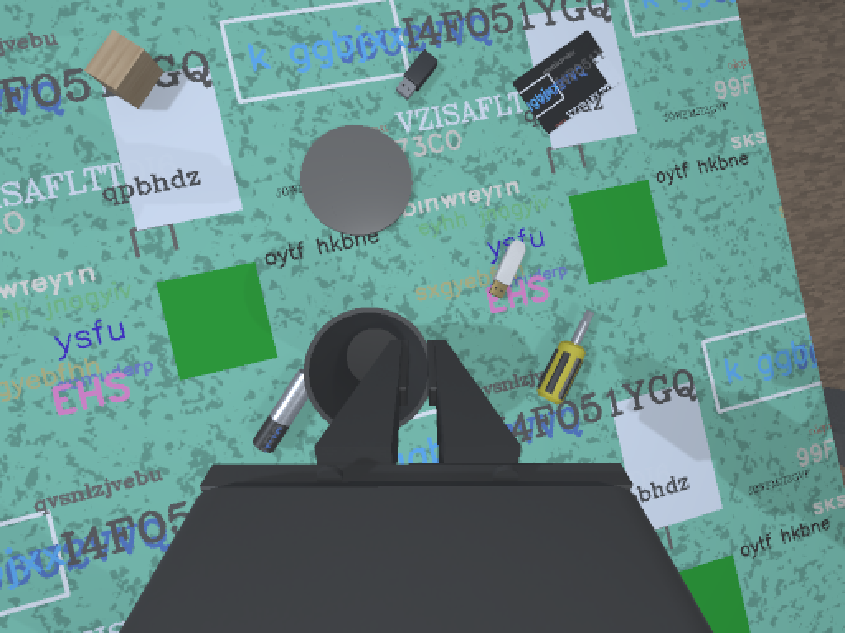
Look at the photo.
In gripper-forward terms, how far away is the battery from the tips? 9.9 centimetres
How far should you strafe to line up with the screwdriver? right 11.7 centimetres
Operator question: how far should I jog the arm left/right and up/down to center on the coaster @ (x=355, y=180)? left 5.1 centimetres / up 2.5 centimetres
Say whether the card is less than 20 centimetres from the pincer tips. no
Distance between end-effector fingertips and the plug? 26.8 centimetres
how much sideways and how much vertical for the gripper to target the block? left 21.1 centimetres / up 10.0 centimetres
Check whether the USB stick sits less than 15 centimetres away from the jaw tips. no
